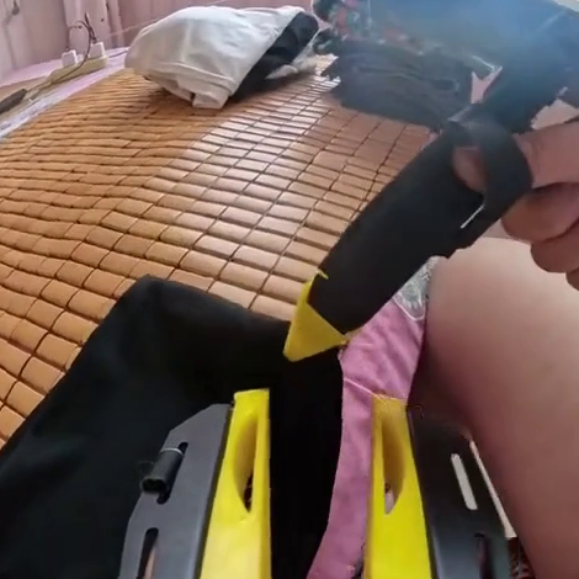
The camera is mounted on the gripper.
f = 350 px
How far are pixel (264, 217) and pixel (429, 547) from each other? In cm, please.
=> 35.0
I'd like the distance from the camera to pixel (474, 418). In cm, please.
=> 22.8
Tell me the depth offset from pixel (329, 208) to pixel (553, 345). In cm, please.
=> -19.8
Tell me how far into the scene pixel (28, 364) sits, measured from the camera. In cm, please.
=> 25.5
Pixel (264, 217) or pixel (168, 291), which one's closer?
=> pixel (168, 291)
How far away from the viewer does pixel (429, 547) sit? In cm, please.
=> 5.5
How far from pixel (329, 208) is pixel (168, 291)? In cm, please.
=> 20.2
